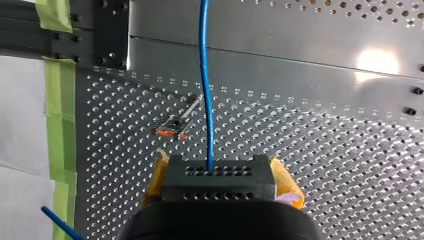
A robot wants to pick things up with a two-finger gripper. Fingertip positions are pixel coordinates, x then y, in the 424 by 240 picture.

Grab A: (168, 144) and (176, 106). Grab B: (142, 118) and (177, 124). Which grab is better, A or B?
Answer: A

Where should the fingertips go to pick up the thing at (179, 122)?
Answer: [[172, 138], [173, 113]]

